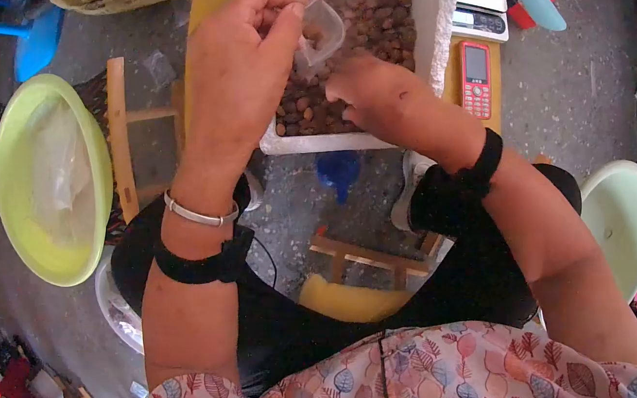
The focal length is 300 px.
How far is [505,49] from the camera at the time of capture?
2.125 feet

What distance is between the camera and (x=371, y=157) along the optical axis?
738mm

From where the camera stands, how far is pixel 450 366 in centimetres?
22.3

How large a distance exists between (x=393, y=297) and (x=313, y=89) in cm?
35.2

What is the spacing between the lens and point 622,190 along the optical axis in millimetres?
381

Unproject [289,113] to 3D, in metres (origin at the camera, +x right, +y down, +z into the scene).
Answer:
(-0.038, -0.106, 0.361)

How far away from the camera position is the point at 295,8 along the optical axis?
0.617 ft

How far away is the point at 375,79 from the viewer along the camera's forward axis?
269 mm

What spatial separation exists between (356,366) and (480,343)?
13.1 cm

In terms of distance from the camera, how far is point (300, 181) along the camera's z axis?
0.745m

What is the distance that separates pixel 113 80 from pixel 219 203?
0.395 meters

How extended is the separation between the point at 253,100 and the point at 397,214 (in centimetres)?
62.1

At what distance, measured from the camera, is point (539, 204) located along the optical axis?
0.226 m

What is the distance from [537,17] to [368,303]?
79.7 centimetres

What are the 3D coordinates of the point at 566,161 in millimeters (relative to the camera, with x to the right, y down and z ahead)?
(828, -126, 741)

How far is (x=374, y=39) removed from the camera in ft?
1.106

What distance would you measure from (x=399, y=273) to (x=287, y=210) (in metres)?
0.337

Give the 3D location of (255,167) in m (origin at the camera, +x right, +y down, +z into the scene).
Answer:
(-0.154, -0.076, 0.706)
